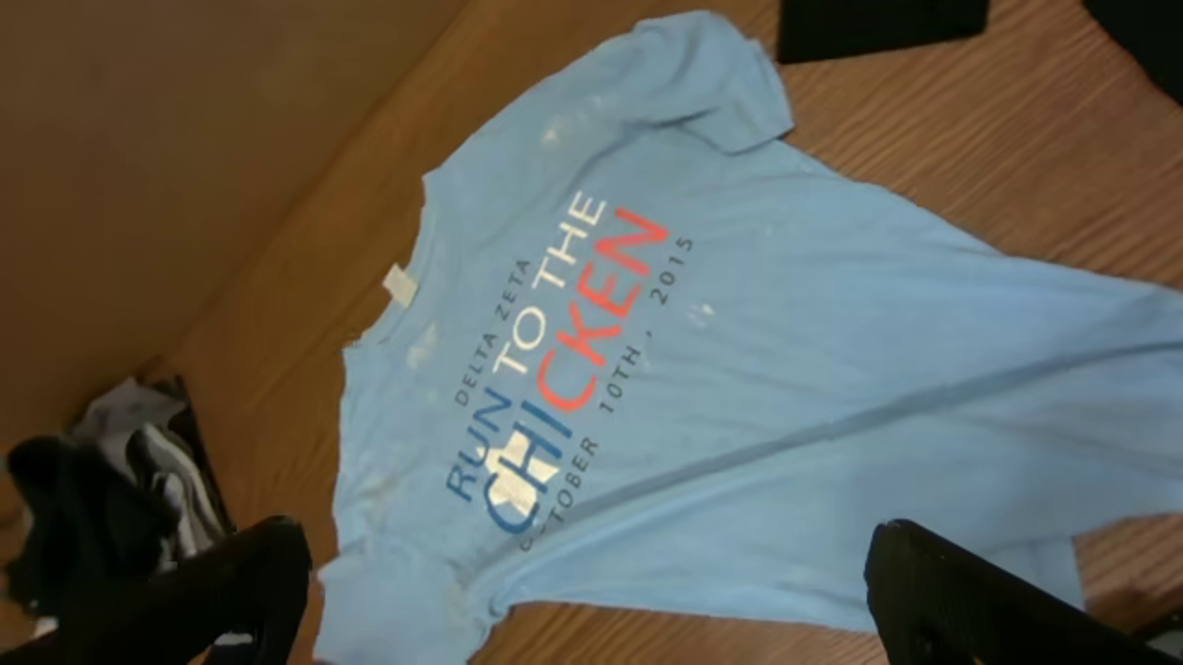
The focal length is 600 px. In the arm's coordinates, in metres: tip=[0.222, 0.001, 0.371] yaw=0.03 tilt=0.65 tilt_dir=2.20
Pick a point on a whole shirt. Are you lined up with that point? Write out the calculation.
Whole shirt: pixel (703, 351)
Where the gripper would land if lowered vertically: (793, 425)
Gap right in the picture ≈ -0.067 m
Gap up in the picture ≈ 0.056 m
Picture right, in the arm's axes = (cos(yaw), sin(yaw)) = (cos(0.03), sin(0.03)) = (1.000, 0.030)
Picture up, in the arm's axes = (-sin(yaw), cos(yaw)) = (-0.030, 1.000)
Move = gap right × picture right + gap up × picture up = -0.067 × (1.000, 0.030) + 0.056 × (-0.030, 1.000) = (-0.069, 0.054) m
New position = tip + move = (0.222, 0.001) + (-0.069, 0.054) = (0.153, 0.055) m
Length of the move = √((-0.069)² + 0.054²) = 0.088 m
Lined up (within 0.02 m)? 0.088 ≥ 0.02, so no
